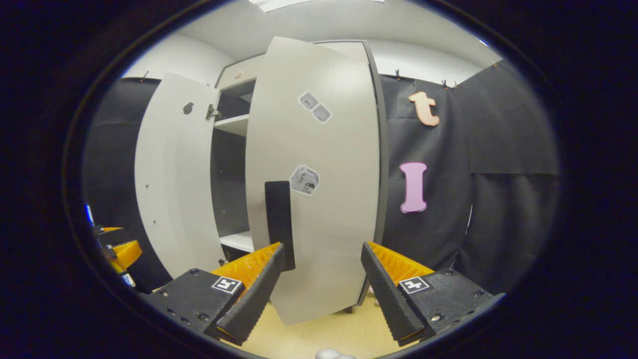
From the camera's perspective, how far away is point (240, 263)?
0.318 feet

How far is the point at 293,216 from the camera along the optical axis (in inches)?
12.07

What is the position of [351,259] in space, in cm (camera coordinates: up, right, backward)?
(-19.6, 7.2, -32.2)

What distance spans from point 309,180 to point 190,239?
39.7 cm

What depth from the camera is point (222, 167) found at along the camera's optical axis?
48.5 centimetres

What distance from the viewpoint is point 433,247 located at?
766 millimetres

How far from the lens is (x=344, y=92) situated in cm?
28.5

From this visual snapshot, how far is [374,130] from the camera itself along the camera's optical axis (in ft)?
0.963

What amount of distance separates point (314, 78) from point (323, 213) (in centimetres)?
32.8

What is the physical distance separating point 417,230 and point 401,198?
0.256 metres

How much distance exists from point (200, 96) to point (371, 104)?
47.5 cm

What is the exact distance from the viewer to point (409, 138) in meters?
0.762

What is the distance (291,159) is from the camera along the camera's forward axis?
0.963 ft

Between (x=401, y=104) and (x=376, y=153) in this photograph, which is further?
(x=401, y=104)

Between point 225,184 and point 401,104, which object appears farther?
point 401,104

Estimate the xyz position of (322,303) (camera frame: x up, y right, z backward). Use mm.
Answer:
(-395, 7, -338)

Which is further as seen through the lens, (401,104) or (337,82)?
(401,104)
